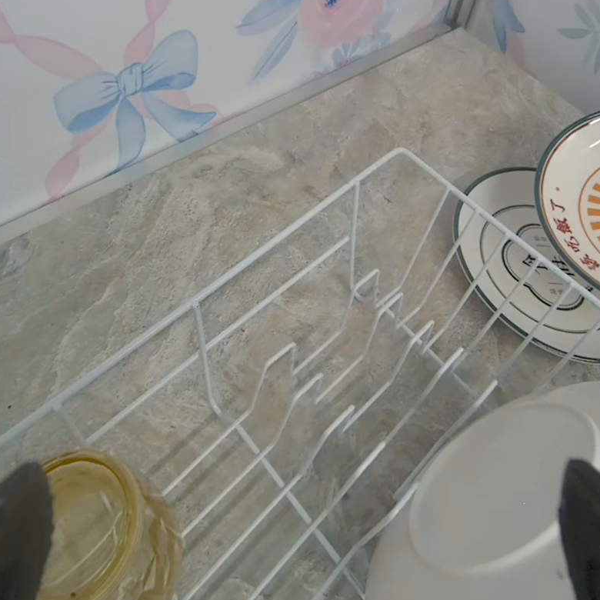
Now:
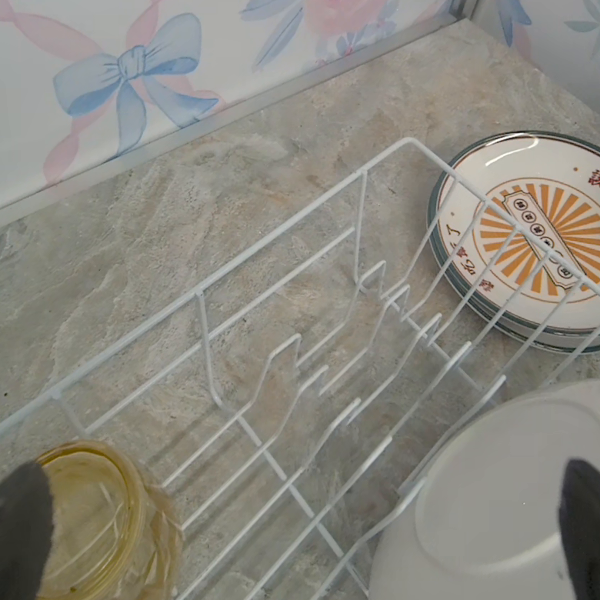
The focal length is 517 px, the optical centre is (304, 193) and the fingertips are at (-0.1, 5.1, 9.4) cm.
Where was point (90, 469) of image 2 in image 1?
[91, 478]
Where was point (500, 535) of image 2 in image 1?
[492, 536]
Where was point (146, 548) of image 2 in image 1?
[145, 554]
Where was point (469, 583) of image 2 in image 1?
[461, 584]
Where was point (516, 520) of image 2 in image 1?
[508, 521]
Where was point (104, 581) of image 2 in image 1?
[104, 586]
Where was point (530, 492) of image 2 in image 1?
[522, 494]
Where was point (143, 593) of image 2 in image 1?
[143, 599]
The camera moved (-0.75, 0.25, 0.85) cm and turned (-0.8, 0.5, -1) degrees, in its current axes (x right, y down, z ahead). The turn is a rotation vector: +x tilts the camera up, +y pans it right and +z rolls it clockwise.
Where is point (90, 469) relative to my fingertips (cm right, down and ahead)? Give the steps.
In image 1: (91, 478)
Lens distortion: small, but non-square pixels can throw off triangulation
Estimated depth ≈ 23.5 cm
Right of the camera ≈ -9.7 cm
Down from the camera ≈ 11.7 cm
Offset = (right, down, depth) - fingertips = (-9.7, 11.7, 23.5) - (-0.1, 5.1, 9.4) = (-9.6, 6.6, 14.1) cm
Between the fingers? no
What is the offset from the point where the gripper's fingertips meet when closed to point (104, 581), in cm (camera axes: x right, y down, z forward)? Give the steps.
In image 1: (104, 586)
Lens distortion: small, but non-square pixels can throw off triangulation
Estimated depth ≈ 21.2 cm
Right of the camera ≈ -8.2 cm
Down from the camera ≈ 14.9 cm
Offset = (right, down, depth) - fingertips = (-8.2, 14.9, 21.2) - (-0.1, 5.1, 9.4) = (-8.1, 9.8, 11.8) cm
Between the fingers? no
